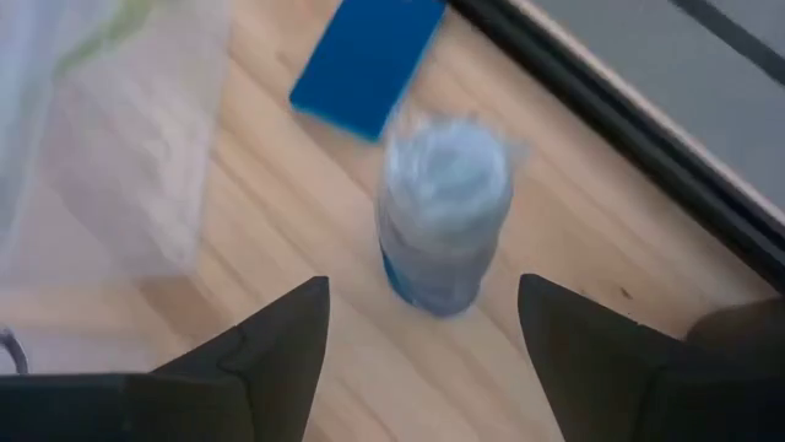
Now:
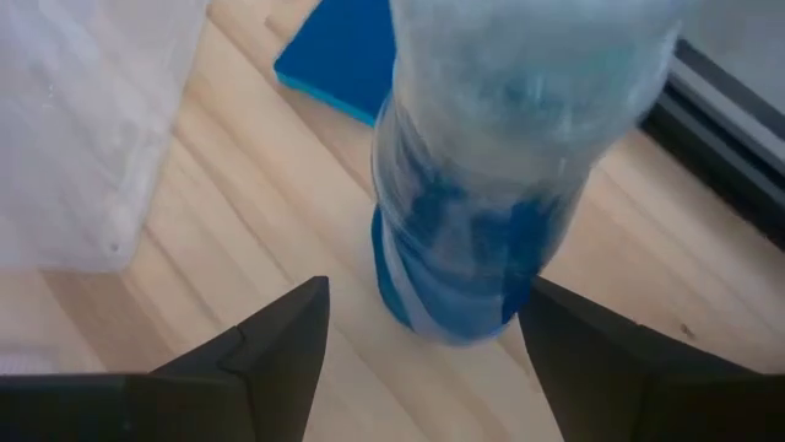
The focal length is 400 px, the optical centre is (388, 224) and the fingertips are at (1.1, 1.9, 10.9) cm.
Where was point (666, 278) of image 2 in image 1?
[601, 246]
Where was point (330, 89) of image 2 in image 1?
[338, 117]
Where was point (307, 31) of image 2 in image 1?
[313, 67]
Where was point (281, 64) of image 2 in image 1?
[295, 97]
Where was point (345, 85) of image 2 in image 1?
[348, 112]
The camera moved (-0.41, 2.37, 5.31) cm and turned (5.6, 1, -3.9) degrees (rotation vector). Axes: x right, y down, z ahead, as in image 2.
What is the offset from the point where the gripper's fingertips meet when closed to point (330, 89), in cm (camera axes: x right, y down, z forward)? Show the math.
Same point in image 1: (338, 117)
Lens distortion: small
Corrected for the turn = (338, 117) rotated by (-5.6, -1, 3.9) degrees = (338, 154)
Parallax in y = 154 − 89 = 65 px
Pixels from centre = 154 − 224 = -70 px
Depth = (focal length × move down − pixels from centre × move ahead) / parallax = (400 × 2.37 − (-70) × 5.31) / 65 = (948 − (-371.7)) / 65 = 1319.7 / 65 = 20.3 cm
Right of the camera = (x − centre x) × depth / focal length = (330 − 388) × 20.3 / 400 = -2.9 cm
Down from the camera = (y − centre y) × depth / focal length = (89 − 224) × 20.3 / 400 = -6.9 cm
Offset = (right, down, depth) − fingertips = (-2.9, -6.9, 20.3) − (1.1, 1.9, 10.9) = (-4.0, -8.8, 9.4) cm
If I closed now, would that point be between the fingertips? no
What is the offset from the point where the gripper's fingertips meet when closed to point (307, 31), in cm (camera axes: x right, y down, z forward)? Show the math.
Same point in image 1: (313, 67)
Lens distortion: small
Corrected for the turn = (313, 67) rotated by (-5.6, -1, 3.9) degrees = (318, 105)
Parallax in y = 105 − 31 = 74 px
Pixels from centre = 105 − 224 = -119 px
Depth = (focal length × move down − pixels from centre × move ahead) / parallax = (400 × 2.37 − (-119) × 5.31) / 74 = (948 − (-631.89)) / 74 = 1579.89 / 74 = 21.3 cm
Right of the camera = (x − centre x) × depth / focal length = (307 − 388) × 21.3 / 400 = -4.3 cm
Down from the camera = (y − centre y) × depth / focal length = (31 − 224) × 21.3 / 400 = -10.3 cm
Offset = (right, down, depth) − fingertips = (-4.3, -10.3, 21.3) − (1.1, 1.9, 10.9) = (-5.4, -12.2, 10.4) cm
If I closed now, would that point be between the fingertips? no
